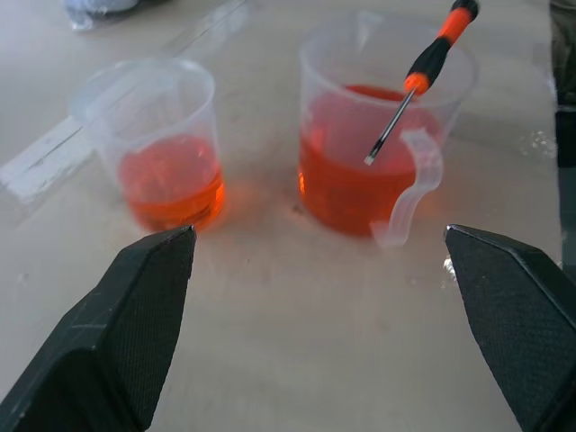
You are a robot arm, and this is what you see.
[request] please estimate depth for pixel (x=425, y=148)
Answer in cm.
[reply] Roughly 15.9cm.
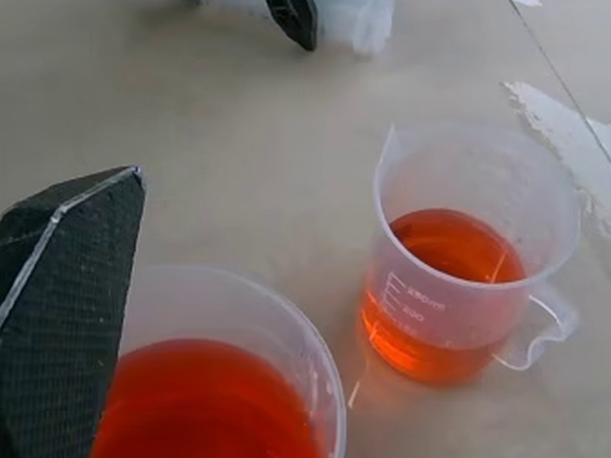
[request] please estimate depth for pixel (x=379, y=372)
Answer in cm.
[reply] Roughly 30.8cm.
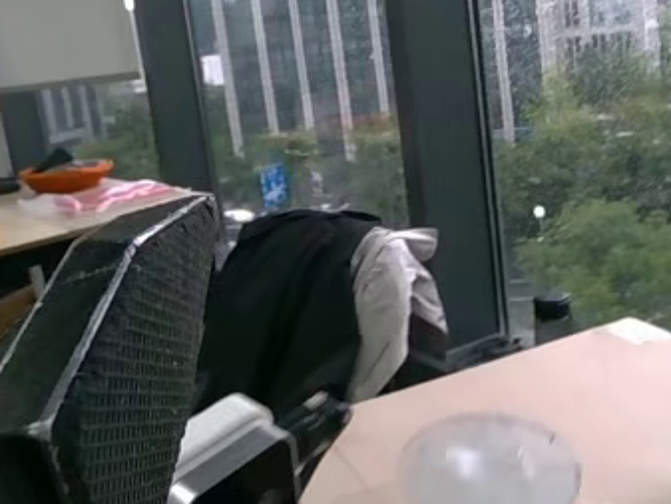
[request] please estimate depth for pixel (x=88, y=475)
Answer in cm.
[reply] Roughly 6.9cm.
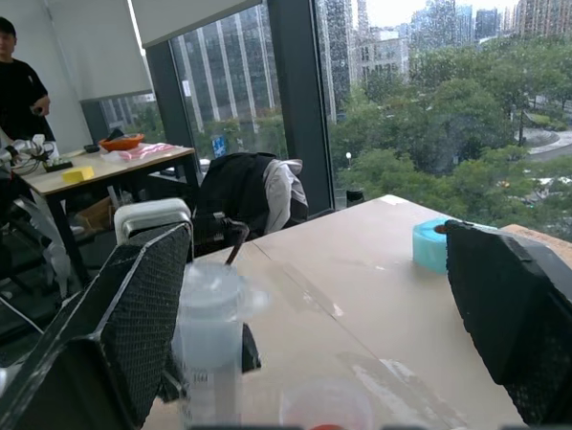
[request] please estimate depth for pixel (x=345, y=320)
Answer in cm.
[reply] Roughly 53.2cm.
